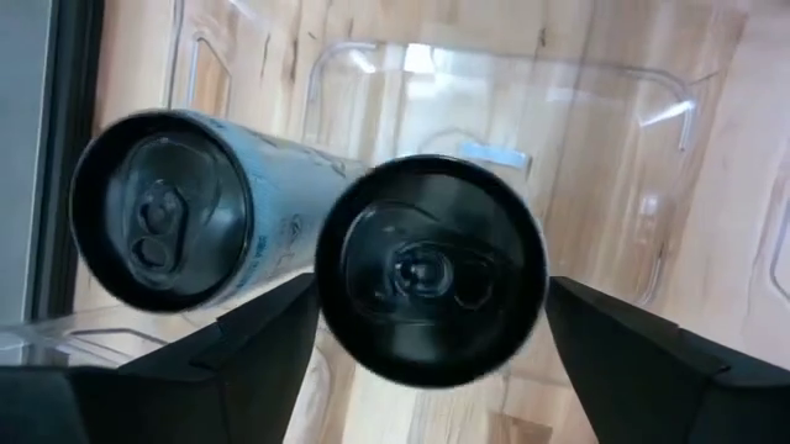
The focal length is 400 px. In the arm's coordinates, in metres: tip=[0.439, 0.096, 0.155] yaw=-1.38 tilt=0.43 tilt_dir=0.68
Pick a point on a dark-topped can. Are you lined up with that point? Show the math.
Dark-topped can: pixel (431, 274)
Going straight down, the gripper lands at: (435, 295)
Error right in the picture: about 0.000 m
Error up in the picture: about 0.007 m
Picture right, in the arm's axes = (cos(yaw), sin(yaw)) = (cos(-1.38), sin(-1.38)) = (0.190, -0.982)
Picture up, in the arm's axes = (-sin(yaw), cos(yaw)) = (0.982, 0.190)
Move = error right * picture right + error up * picture up = 0.000 * (0.190, -0.982) + 0.007 * (0.982, 0.190) = (0.007, 0.001) m
Target = tip + move = (0.439, 0.096) + (0.007, 0.001) = (0.446, 0.097) m
Length of the move = sqrt(0.007^2 + 0.001^2) = 0.007 m
Lined up (within 0.02 m)? 0.007 < 0.02, so yes
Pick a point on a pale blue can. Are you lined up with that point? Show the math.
Pale blue can: pixel (185, 211)
Going straight down, the gripper lands at: (435, 295)
Error right in the picture: about -0.063 m
Error up in the picture: about 0.023 m
Picture right, in the arm's axes = (cos(yaw), sin(yaw)) = (cos(-1.38), sin(-1.38)) = (0.190, -0.982)
Picture up, in the arm's axes = (-sin(yaw), cos(yaw)) = (0.982, 0.190)
Move = error right * picture right + error up * picture up = -0.063 * (0.190, -0.982) + 0.023 * (0.982, 0.190) = (0.011, 0.066) m
Target = tip + move = (0.439, 0.096) + (0.011, 0.066) = (0.450, 0.162) m
Length of the move = sqrt(0.011^2 + 0.066^2) = 0.067 m
Lined up (within 0.02 m)? 0.067 >= 0.02, so no
